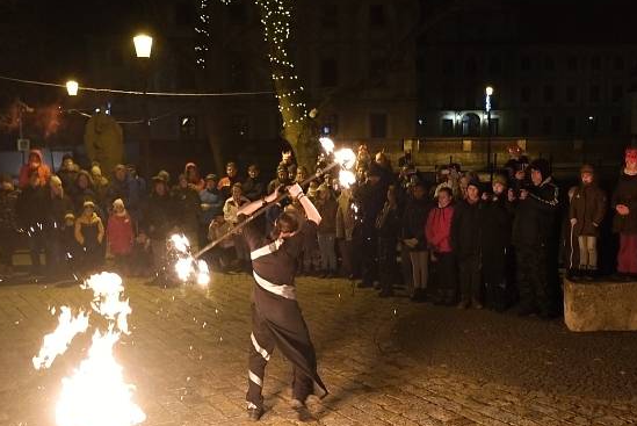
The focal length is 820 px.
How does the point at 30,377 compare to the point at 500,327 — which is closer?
the point at 30,377

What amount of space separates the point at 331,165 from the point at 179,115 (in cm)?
4834

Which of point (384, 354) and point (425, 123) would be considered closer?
point (384, 354)

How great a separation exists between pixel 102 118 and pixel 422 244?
797cm

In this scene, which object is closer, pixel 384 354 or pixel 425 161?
pixel 384 354

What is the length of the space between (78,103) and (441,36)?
35807mm

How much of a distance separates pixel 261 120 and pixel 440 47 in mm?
23366

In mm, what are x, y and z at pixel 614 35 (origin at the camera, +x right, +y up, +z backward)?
(27620, 16558, -76267)

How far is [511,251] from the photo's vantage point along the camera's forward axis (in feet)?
39.7

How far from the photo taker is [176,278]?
1468 cm

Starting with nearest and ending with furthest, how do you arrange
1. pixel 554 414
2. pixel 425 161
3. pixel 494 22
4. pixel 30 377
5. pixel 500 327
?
pixel 554 414, pixel 30 377, pixel 500 327, pixel 425 161, pixel 494 22

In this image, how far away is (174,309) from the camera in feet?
41.3

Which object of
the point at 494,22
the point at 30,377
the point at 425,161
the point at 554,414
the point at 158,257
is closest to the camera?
the point at 554,414

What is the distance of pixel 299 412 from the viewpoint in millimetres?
7455

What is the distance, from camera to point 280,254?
7.30 meters

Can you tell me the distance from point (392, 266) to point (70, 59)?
40.7 meters

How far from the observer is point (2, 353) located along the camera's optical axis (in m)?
10.0

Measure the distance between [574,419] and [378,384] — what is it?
208cm

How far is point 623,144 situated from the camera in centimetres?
3497

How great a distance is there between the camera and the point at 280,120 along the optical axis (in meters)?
56.4

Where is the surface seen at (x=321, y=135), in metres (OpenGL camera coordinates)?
(0.14, 3.05, -32.25)

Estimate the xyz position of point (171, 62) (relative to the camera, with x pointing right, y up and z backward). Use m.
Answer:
(-9.66, 9.89, -54.15)

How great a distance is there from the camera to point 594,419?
7.19 metres
